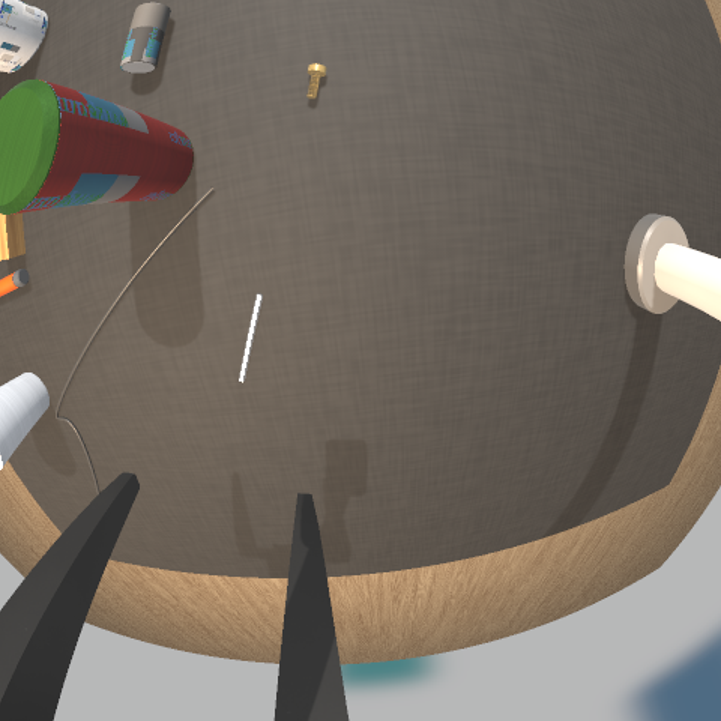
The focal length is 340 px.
wrist cam up-down from the gripper axis to the can seen at (75, 152) - up 13cm
wrist cam up-down from the gripper axis to the battery seen at (144, 38) - up 24cm
wrist cam up-down from the gripper axis to the marker seen at (5, 286) - up 8cm
wrist cam up-down from the gripper axis to the block seen at (5, 235) - up 12cm
wrist cam up-down from the gripper axis to the bolt seen at (314, 78) - up 19cm
wrist cam up-down from the gripper axis to the point at (317, 72) - up 19cm
gap fingertips the driver bit seen at (250, 337) - 13cm
gripper-closest of the cup seen at (3, 418) and the point at (265, 463) - the point at (265, 463)
